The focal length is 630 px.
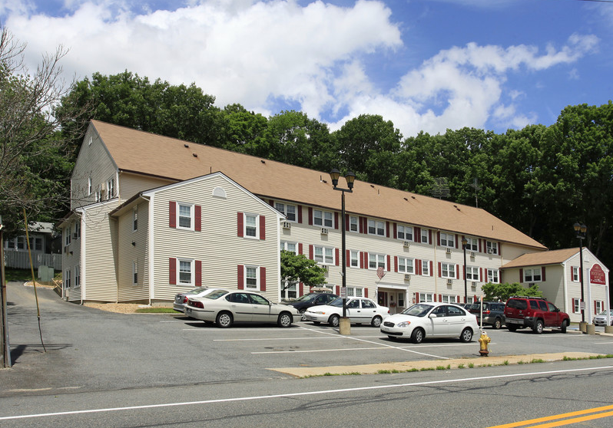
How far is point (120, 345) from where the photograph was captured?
18.9 m

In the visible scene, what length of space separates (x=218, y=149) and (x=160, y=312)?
17895mm

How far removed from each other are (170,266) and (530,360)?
64.9 feet

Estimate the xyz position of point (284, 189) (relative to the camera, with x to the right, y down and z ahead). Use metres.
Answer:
(-1.49, -1.67, 43.61)

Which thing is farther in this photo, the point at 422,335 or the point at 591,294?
the point at 591,294

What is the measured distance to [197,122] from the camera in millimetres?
64588

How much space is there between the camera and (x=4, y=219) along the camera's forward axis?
3543 centimetres

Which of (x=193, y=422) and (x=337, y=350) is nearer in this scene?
(x=193, y=422)

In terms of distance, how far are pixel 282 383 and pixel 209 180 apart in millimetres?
22949

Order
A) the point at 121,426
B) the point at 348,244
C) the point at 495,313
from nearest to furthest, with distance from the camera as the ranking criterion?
the point at 121,426, the point at 495,313, the point at 348,244

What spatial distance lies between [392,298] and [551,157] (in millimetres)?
29597

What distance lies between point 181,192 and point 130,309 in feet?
22.1

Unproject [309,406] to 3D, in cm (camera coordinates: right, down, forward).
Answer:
(6, 298, 987)

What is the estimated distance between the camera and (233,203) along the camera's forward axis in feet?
118

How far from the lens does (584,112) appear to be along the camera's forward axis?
65.9 m

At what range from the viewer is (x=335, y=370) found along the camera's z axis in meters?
15.8

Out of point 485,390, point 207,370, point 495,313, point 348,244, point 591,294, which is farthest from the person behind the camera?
point 591,294

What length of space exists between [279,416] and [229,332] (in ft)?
47.9

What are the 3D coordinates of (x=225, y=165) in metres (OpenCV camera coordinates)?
(-5.46, -3.30, 43.09)

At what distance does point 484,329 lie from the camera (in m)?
32.8

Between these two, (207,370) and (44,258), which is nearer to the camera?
(207,370)

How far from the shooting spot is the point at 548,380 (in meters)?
13.6

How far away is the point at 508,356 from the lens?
20.3 metres
